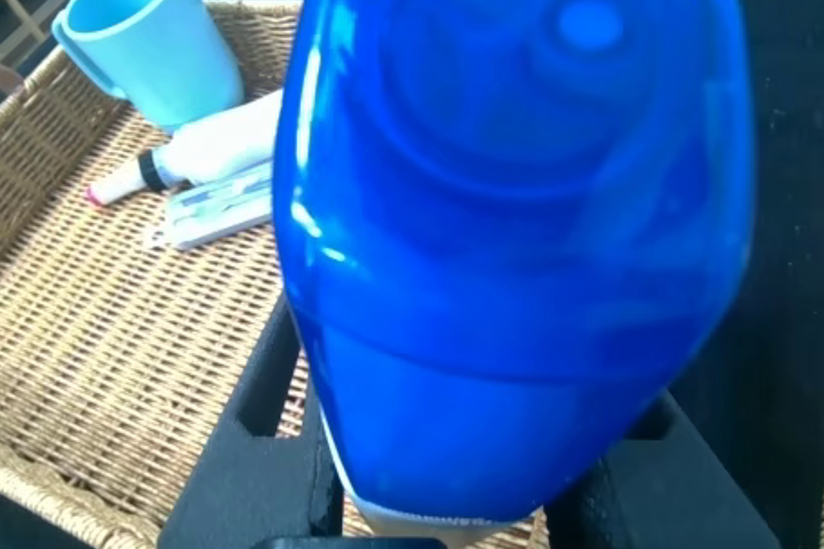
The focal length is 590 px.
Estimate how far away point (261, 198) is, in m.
0.34
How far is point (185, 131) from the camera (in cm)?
35.3
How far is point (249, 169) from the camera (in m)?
0.35
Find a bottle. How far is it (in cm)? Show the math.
Pixel: (223, 144)
Edge pixels: (178, 129), (198, 183)
Size in pixels = sqrt((198 - 178)**2 + (183 - 129)**2) = 58 px
True size ~ 3.5 cm
Depth = focal length * true size / size in pixels = 590 * 3.5 / 58 = 35.6 cm
